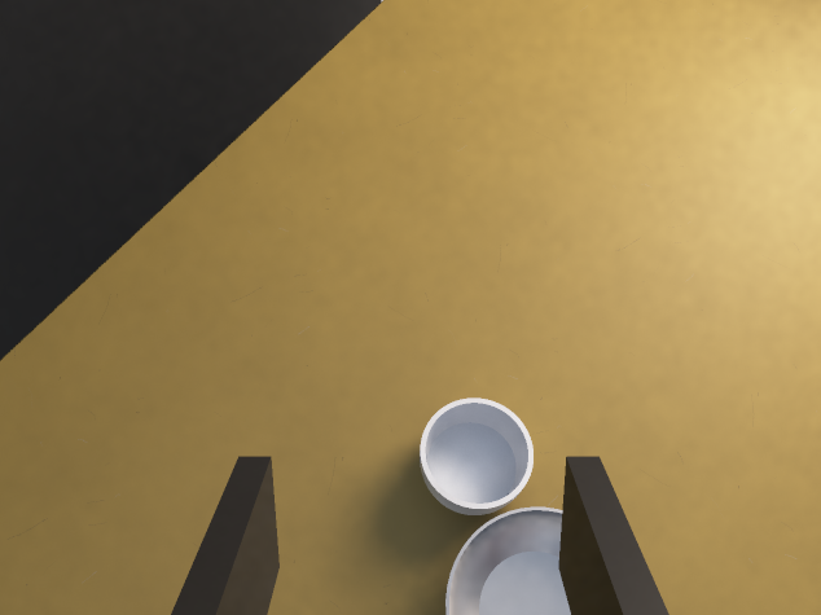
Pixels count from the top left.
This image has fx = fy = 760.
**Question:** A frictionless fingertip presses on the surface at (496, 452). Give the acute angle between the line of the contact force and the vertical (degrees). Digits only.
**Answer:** 0

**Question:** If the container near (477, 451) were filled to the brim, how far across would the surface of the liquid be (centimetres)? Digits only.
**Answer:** 5.4

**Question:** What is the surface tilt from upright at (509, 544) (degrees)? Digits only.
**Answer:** 53

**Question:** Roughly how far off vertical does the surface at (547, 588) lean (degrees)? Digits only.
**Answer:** 90

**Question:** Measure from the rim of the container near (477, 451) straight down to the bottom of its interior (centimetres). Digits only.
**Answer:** 2.5

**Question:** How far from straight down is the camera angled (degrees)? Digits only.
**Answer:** 28

